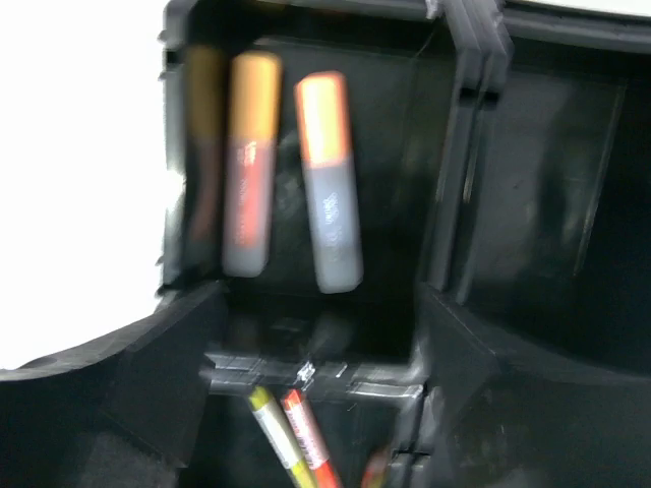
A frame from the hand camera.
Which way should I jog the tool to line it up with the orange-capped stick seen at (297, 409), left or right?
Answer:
In the photo, the orange-capped stick seen at (297, 409) is found to the left of the gripper.
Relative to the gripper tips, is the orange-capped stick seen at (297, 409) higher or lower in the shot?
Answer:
In the shot, the orange-capped stick seen at (297, 409) appears lower than the gripper tips.
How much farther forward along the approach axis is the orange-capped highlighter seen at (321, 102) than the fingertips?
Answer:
Along the tool axis, the orange-capped highlighter seen at (321, 102) sits beyond the tool tip by 10.5 centimetres.
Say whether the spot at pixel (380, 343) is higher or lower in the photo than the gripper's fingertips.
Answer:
The spot at pixel (380, 343) is lower in the photo.
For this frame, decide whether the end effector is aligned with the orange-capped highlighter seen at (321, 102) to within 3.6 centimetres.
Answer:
Yes.
